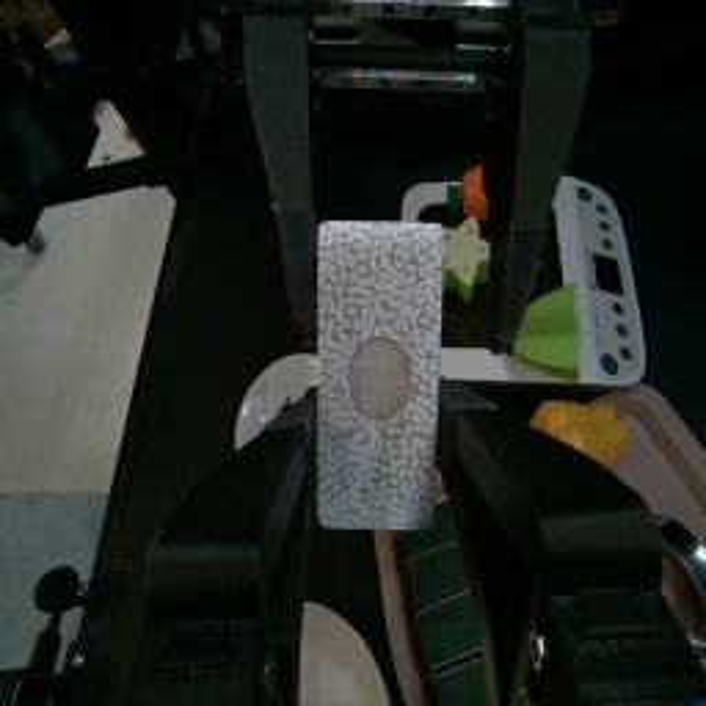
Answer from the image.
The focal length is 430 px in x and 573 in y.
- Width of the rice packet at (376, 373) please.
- 3.2 centimeters.
